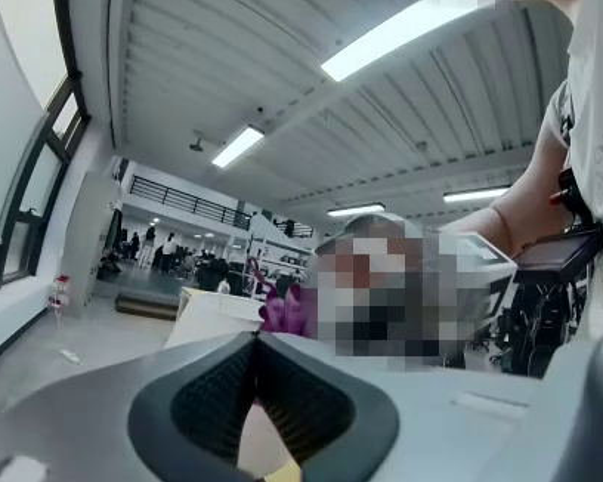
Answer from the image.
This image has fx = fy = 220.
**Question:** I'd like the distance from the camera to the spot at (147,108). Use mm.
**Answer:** 2184

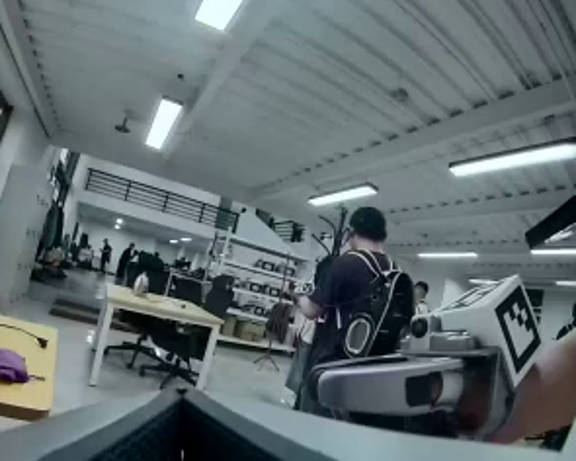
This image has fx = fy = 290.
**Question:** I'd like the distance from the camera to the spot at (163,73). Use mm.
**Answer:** 2480

